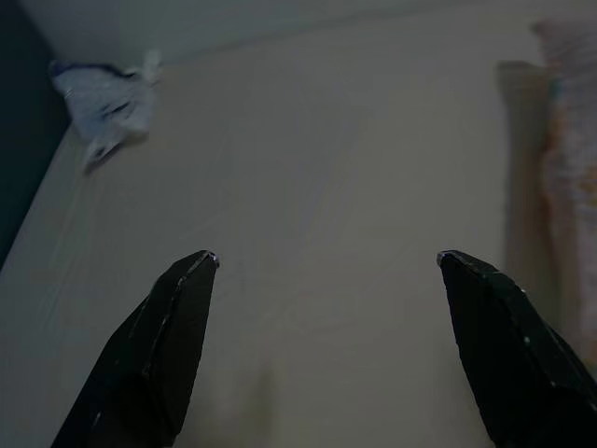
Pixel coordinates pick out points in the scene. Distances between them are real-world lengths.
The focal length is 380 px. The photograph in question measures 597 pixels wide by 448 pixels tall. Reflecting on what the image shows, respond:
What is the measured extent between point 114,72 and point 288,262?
2.076 ft

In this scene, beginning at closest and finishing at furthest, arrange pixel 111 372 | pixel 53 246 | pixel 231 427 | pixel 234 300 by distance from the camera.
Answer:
1. pixel 111 372
2. pixel 231 427
3. pixel 234 300
4. pixel 53 246

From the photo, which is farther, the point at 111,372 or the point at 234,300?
the point at 234,300

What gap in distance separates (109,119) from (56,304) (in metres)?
0.372

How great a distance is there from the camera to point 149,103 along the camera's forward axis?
29.80 inches

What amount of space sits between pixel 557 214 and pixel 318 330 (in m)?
0.261

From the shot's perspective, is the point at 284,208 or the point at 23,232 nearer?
the point at 284,208

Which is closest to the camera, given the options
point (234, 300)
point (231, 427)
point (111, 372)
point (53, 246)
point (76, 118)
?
point (111, 372)

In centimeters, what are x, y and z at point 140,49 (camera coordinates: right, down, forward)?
(-35.1, -37.7, 82.6)

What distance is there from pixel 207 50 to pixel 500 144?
25.49 inches

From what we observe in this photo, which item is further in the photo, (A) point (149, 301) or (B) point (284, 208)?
(B) point (284, 208)

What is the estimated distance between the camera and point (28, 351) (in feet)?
1.595

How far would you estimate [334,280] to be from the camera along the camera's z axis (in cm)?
44.3

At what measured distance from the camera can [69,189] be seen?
0.668m

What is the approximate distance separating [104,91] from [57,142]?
0.137 m

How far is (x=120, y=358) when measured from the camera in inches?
2.68

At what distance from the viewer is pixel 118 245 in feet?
1.861

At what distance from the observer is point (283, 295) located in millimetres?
447

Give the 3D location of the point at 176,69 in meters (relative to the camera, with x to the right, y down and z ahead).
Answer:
(-0.272, -0.335, 0.828)

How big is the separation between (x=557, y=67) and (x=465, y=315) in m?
0.480

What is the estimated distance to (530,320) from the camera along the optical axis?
0.244 ft

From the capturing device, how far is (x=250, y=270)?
1.571ft

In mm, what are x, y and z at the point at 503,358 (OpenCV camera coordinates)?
(41, 28, 77)
